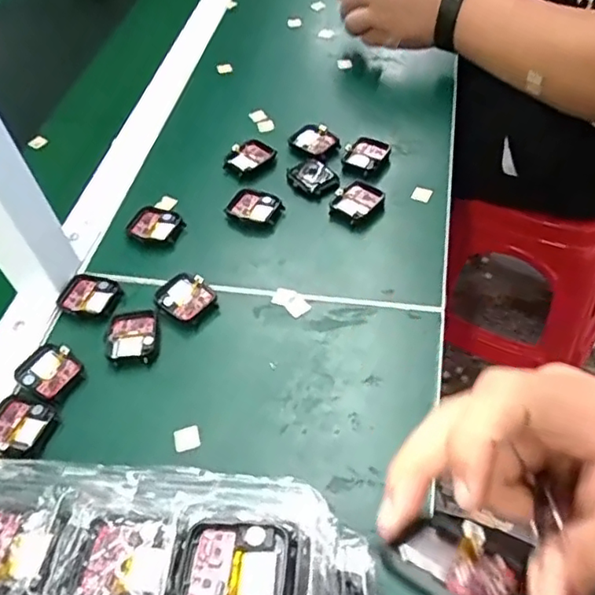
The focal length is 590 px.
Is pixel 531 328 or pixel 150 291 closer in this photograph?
pixel 150 291

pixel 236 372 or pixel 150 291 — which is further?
pixel 150 291

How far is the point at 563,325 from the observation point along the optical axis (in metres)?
1.140

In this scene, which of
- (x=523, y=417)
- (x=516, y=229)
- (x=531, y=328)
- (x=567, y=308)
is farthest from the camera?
(x=531, y=328)

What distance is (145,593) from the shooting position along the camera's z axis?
24.9 cm

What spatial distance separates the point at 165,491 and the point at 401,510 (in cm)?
11.3

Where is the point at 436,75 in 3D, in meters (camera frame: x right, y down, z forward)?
(0.153, -0.243, 0.654)

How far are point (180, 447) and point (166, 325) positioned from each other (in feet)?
0.328

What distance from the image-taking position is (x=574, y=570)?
0.184 m

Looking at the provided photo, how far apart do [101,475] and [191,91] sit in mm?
496

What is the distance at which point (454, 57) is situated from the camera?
634mm

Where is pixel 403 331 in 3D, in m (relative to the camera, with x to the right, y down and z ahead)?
(0.080, 0.025, 0.443)

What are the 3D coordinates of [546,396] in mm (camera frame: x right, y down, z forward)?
(83, 33, 195)

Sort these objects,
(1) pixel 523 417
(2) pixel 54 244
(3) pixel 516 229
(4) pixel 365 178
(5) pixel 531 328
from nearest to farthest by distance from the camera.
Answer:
1. (1) pixel 523 417
2. (2) pixel 54 244
3. (4) pixel 365 178
4. (3) pixel 516 229
5. (5) pixel 531 328

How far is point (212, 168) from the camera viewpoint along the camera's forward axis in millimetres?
580

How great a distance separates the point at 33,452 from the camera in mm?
399

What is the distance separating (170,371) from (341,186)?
226mm

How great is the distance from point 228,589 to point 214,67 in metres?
0.595

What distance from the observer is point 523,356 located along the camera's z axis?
1.166 meters

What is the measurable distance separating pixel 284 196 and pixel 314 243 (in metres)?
0.060

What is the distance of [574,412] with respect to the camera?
0.643ft

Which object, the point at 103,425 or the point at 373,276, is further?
the point at 373,276

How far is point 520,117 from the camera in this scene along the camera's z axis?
2.735 feet
